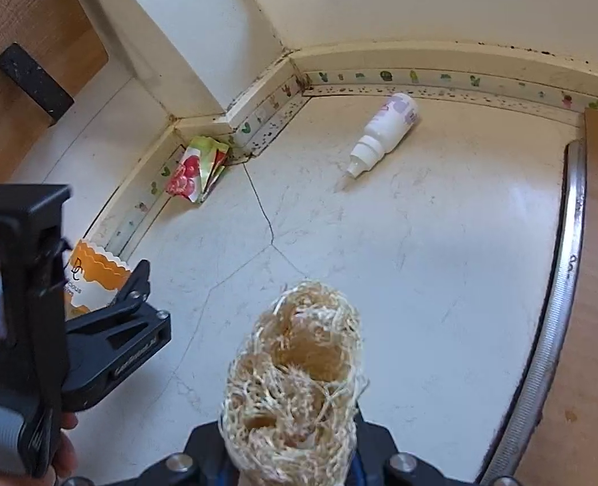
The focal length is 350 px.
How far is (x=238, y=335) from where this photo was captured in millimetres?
202

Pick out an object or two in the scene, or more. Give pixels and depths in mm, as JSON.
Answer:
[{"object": "straw-coloured loofah scrubber", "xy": [294, 409], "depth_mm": 84}]

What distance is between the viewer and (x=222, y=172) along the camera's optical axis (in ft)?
1.021

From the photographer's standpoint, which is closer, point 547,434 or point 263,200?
point 547,434

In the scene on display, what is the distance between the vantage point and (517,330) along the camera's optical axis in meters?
0.138

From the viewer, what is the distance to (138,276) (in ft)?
0.651

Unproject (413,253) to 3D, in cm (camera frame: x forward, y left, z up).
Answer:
(18.5, -6.3, -0.4)

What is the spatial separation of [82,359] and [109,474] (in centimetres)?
11.5

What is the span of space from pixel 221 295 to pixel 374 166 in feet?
0.448

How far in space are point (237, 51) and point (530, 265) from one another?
28.4 centimetres

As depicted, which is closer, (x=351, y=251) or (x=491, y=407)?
(x=491, y=407)

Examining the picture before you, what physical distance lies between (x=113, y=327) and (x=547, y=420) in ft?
0.692

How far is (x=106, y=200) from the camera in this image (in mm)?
307

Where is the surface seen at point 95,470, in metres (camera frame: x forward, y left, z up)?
(0.185, 0.153, -0.162)

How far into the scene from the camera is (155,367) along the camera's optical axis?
0.215 metres

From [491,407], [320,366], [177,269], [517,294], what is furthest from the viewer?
[177,269]

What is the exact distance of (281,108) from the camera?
32.0 cm

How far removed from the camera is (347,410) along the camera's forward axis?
3.26 inches
